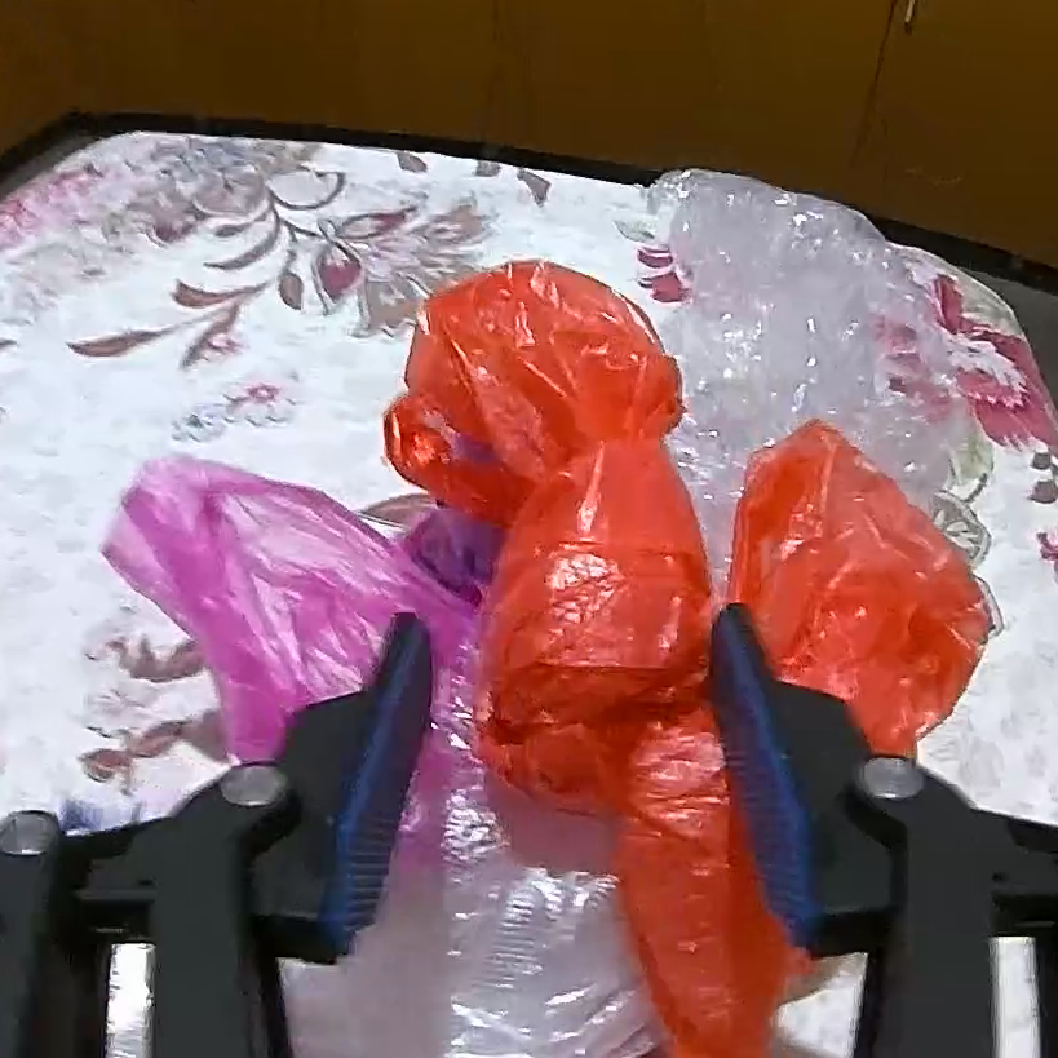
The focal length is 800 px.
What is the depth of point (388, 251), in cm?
33.3
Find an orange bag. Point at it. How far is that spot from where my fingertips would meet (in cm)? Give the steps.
Where the fingertips would meet: pixel (581, 648), depth ≈ 12.9 cm
Orange bag: pixel (527, 368), depth ≈ 13.5 cm
Ahead = object depth - fingertip depth = 13.5 - 12.9 = 0.6 cm
Right of the fingertips ≈ -0.9 cm
Down from the fingertips ≈ -4.7 cm
Straight-line distance = sqrt(ahead^2 + right^2 + down^2) = sqrt(0.6^2 + (-0.9)^2 + (-4.7)^2) = 4.8 cm
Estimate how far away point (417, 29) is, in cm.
143.7
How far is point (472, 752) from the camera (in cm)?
13.1
